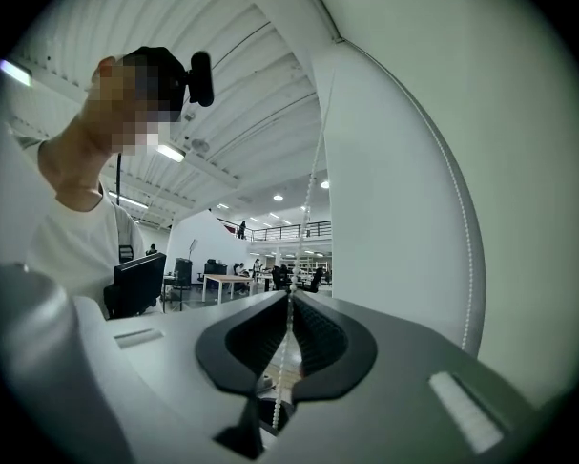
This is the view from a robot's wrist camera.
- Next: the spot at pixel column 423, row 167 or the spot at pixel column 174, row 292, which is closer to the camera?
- The spot at pixel column 423, row 167.
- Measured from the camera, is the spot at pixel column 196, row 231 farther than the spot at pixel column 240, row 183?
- Yes.
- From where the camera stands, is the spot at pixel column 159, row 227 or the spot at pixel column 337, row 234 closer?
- The spot at pixel column 337, row 234.
